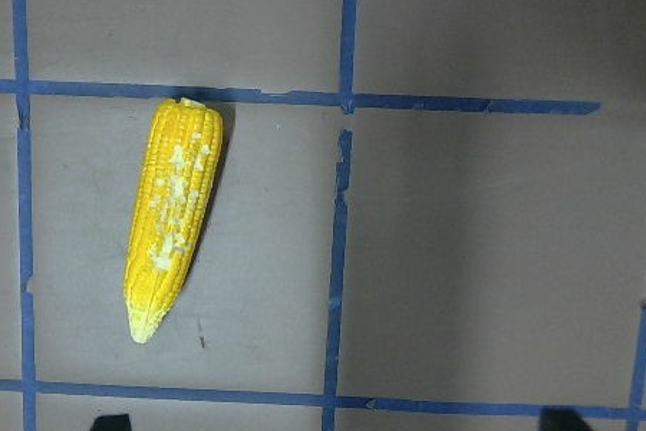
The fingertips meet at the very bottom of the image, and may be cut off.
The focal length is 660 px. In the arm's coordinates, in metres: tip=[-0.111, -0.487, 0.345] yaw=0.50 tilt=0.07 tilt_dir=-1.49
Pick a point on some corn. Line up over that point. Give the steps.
Corn: pixel (185, 132)
Where the gripper would land: (307, 187)
Offset right in the picture ≈ -0.084 m
Offset up in the picture ≈ 0.046 m
Picture right, in the arm's axes = (cos(yaw), sin(yaw)) = (cos(0.50), sin(0.50)) = (0.878, 0.479)
Picture up, in the arm's axes = (-sin(yaw), cos(yaw)) = (-0.479, 0.878)
Move = offset right × picture right + offset up × picture up = -0.084 × (0.878, 0.479) + 0.046 × (-0.479, 0.878) = (-0.096, 0.000) m
New position = tip + move = (-0.111, -0.487) + (-0.096, 0.000) = (-0.207, -0.487) m
Length of the move = √((-0.096)² + 0.000²) = 0.096 m
Already lined up (within 0.02 m)? 0.096 ≥ 0.02, so no
